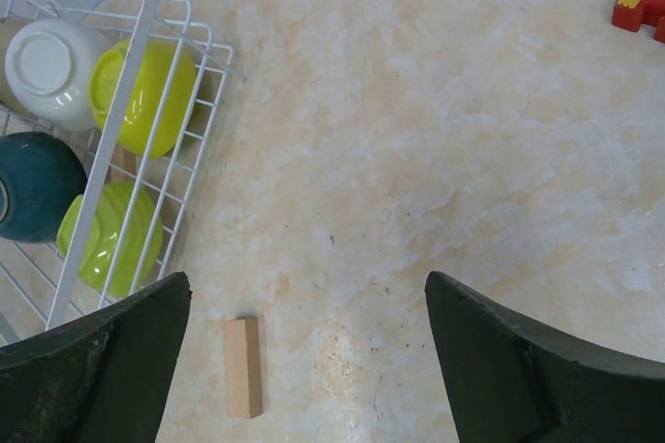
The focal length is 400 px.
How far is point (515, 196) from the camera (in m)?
0.23
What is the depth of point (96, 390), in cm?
8.4
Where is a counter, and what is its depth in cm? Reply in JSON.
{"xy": [480, 185], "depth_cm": 24.3}
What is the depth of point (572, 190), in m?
0.22
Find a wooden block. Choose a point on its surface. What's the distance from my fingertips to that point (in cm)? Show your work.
Where the fingertips would meet: pixel (307, 279), depth ~ 14.9 cm
Wooden block: pixel (243, 365), depth ~ 31.1 cm
Ahead = object depth - fingertip depth = 31.1 - 14.9 = 16.2 cm
Right of the fingertips ~ -5.4 cm
Down from the fingertips ~ 8.9 cm
Total distance = sqrt(ahead**2 + right**2 + down**2) = sqrt(16.2**2 + (-5.4)**2 + 8.9**2) = 19.3 cm
